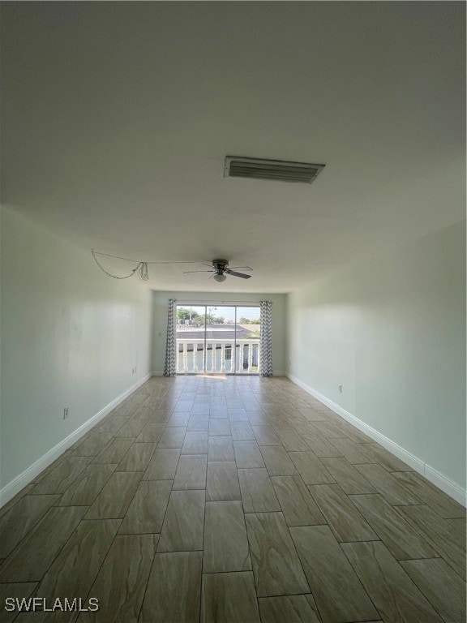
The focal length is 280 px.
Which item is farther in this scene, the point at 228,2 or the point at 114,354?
the point at 114,354

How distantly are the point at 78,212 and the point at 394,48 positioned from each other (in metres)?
2.16

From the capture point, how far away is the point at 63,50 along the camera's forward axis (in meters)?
0.89

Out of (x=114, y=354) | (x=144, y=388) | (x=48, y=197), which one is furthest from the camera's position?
(x=144, y=388)

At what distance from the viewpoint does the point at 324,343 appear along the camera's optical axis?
5.01m

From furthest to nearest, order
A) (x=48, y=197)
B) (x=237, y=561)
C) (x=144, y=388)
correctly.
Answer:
(x=144, y=388)
(x=48, y=197)
(x=237, y=561)

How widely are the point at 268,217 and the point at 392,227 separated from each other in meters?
1.11

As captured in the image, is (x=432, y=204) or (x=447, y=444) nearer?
(x=432, y=204)

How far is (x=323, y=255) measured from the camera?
133 inches

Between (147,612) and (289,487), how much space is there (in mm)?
1358

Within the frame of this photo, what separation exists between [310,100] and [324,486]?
2.70 m

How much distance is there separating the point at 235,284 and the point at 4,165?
448cm

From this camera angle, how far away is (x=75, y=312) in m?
3.20

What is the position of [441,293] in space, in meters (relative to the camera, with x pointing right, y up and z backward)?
(1.82, 0.16, -2.43)

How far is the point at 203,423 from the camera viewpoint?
12.6ft

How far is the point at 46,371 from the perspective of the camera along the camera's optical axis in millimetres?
2646

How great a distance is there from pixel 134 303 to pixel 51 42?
4967 millimetres

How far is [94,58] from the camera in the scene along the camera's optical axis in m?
0.92

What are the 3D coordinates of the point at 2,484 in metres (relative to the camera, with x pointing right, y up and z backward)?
(-1.74, -1.30, -2.09)

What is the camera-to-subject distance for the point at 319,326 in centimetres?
528

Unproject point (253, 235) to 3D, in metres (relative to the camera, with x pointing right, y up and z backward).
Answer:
(0.19, 0.74, -2.71)

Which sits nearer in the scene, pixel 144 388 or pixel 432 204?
pixel 432 204

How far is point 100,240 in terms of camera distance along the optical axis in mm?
2918
